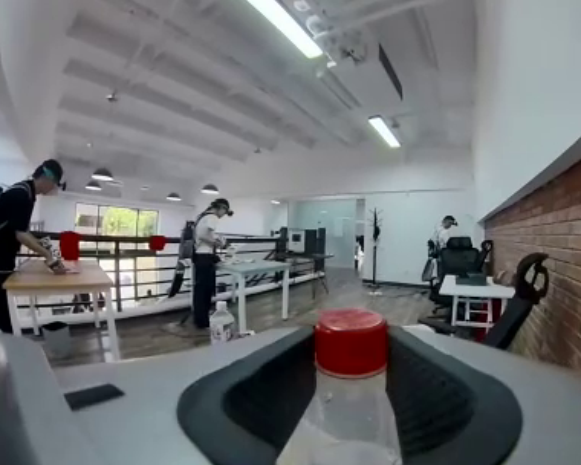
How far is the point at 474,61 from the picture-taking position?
5.317 feet

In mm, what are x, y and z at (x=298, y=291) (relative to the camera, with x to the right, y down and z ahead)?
(146, 1181, 4653)

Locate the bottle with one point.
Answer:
(344, 453)

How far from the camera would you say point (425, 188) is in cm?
412.2

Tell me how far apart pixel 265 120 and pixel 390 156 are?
2.897 metres

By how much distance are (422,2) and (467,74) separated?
5.082 ft

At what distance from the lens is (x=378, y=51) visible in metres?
1.689

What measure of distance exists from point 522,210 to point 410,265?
342.5 cm

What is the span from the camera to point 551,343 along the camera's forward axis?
57.7 cm

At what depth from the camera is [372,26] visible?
5.809ft

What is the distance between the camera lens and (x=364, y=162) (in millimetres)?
5046

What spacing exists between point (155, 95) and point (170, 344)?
443.1 cm

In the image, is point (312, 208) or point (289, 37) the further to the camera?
point (312, 208)

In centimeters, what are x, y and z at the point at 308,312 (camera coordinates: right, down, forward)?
(23.1, 119.5, 339.7)

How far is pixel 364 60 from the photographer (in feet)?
5.764

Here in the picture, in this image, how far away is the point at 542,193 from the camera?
2.469 feet

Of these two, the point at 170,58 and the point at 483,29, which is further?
the point at 170,58
